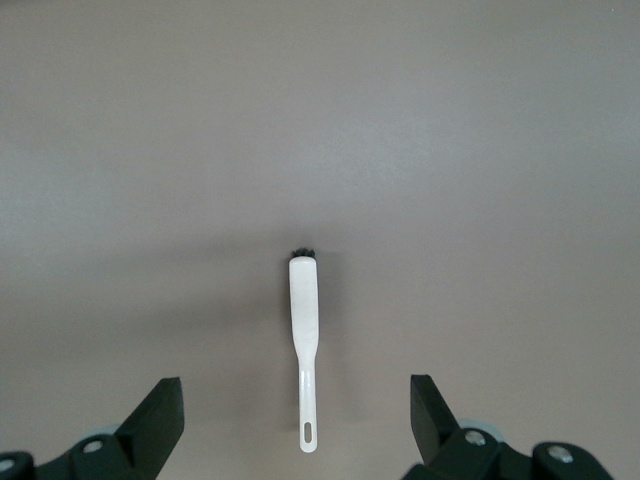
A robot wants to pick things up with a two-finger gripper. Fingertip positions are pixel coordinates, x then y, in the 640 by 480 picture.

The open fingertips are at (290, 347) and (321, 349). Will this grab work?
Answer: Yes

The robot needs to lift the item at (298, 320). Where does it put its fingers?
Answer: [[288, 343], [324, 341]]

